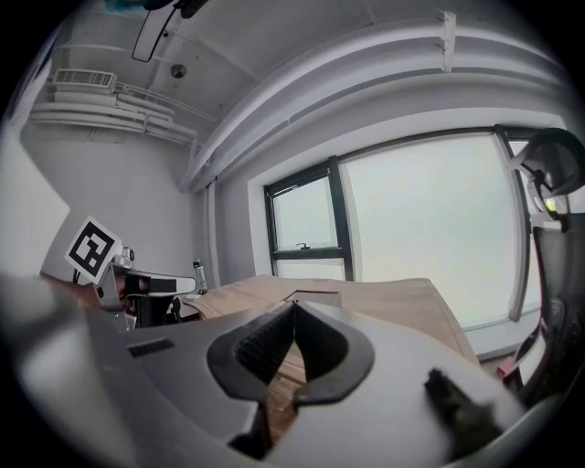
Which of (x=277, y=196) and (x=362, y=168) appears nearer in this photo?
(x=362, y=168)

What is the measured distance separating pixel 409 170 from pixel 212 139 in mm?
1740

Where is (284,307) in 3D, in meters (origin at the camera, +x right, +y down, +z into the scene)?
(-0.008, 0.056, 0.095)

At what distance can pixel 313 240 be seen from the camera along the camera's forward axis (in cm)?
145.9

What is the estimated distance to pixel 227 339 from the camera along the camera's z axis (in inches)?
2.05

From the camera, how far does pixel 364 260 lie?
3.819 feet

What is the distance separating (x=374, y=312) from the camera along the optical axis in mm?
447

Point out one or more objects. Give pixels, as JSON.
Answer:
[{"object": "box", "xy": [313, 297]}]

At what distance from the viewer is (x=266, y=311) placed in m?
0.09

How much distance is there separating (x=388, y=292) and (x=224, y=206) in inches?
82.00

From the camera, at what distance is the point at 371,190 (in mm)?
1106

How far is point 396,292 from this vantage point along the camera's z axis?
0.54 metres

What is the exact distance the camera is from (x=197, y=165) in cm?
130.6

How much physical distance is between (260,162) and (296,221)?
0.78 metres

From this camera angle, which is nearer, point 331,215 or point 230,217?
point 331,215

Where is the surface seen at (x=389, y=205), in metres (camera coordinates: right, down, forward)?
(0.805, -0.237, 1.024)

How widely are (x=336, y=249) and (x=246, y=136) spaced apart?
1.30 m

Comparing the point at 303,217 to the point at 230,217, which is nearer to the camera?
the point at 303,217
